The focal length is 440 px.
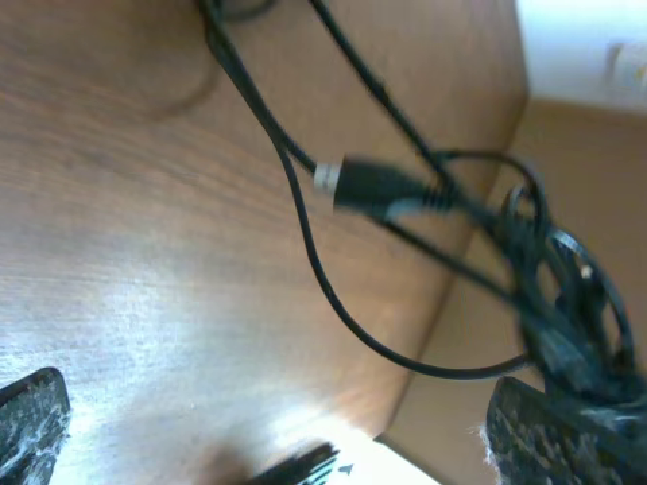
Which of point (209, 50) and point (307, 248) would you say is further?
point (307, 248)

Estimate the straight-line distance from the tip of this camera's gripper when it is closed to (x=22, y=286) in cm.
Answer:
18.4

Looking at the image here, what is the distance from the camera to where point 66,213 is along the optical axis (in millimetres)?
216

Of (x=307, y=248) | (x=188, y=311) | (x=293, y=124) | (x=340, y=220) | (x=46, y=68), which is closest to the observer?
(x=46, y=68)

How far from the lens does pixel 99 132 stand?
0.22m

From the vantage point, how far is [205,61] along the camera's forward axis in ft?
0.84

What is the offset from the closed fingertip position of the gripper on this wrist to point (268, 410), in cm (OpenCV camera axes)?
(-5.2, 15.3, 38.8)

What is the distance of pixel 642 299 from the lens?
33.18 inches

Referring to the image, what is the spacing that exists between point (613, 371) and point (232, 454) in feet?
1.19

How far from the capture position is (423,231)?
2.272 ft

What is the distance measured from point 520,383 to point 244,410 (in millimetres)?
395

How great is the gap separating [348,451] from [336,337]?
35.4 cm

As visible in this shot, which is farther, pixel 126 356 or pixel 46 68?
pixel 126 356

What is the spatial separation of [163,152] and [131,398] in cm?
17.6

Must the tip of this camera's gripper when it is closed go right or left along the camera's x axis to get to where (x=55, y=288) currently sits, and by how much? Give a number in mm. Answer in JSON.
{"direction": "left", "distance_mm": 136}

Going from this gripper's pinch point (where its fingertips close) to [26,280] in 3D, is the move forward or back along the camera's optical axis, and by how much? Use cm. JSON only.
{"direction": "forward", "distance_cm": 11.6}

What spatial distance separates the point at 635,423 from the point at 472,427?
79.2 centimetres

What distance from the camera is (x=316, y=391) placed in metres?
0.57

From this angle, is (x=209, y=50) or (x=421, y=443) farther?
(x=421, y=443)

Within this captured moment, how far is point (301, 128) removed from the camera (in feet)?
1.16

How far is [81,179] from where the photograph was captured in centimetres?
21.7

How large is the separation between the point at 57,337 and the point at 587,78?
93.4 cm

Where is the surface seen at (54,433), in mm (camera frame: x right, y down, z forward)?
(-55, 39, 85)

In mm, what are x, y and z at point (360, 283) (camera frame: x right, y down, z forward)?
(46, 52, 564)

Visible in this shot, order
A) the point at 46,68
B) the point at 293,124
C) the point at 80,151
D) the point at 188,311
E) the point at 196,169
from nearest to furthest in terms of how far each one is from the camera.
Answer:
the point at 46,68, the point at 80,151, the point at 196,169, the point at 188,311, the point at 293,124

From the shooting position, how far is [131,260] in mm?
260

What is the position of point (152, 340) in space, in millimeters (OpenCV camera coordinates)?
(-120, 69, 299)
